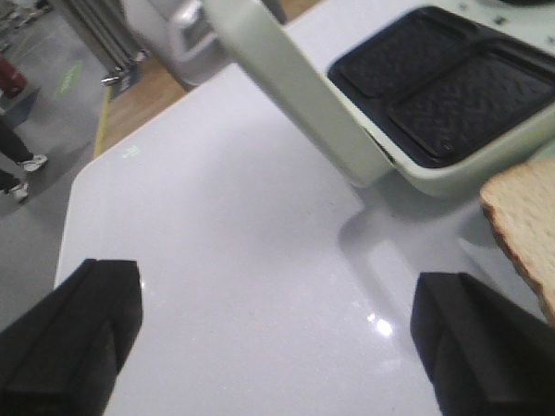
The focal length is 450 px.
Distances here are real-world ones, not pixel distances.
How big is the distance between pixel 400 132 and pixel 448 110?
43 millimetres

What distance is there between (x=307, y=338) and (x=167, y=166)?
0.413m

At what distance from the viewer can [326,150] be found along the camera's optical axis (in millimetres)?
299

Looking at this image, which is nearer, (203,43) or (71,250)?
(203,43)

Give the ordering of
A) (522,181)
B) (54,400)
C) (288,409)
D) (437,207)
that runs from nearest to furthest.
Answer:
(54,400), (522,181), (288,409), (437,207)

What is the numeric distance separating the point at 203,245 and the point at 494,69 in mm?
349

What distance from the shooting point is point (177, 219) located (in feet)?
1.963

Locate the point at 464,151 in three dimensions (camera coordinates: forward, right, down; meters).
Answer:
(0.344, 0.142, -0.043)

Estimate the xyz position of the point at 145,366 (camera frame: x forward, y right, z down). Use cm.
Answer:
(46.4, -13.2, 15.9)

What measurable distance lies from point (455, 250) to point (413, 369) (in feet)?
0.322

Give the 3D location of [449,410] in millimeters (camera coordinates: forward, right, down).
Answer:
(84, 31, 37)

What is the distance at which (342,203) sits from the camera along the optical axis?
0.455 metres

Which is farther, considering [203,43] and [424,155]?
[424,155]

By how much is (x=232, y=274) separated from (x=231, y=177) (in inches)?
6.30

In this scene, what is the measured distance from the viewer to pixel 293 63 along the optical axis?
25.1 centimetres

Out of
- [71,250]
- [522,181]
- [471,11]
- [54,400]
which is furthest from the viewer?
[71,250]

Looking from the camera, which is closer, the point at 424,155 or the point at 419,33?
the point at 424,155

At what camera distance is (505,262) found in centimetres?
33.6

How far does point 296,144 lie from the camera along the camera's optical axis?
22.15 inches

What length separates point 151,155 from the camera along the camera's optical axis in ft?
2.484

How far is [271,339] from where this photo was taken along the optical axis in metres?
0.401

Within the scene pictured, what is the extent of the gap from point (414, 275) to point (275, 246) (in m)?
0.154

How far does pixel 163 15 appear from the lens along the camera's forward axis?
4.933 ft
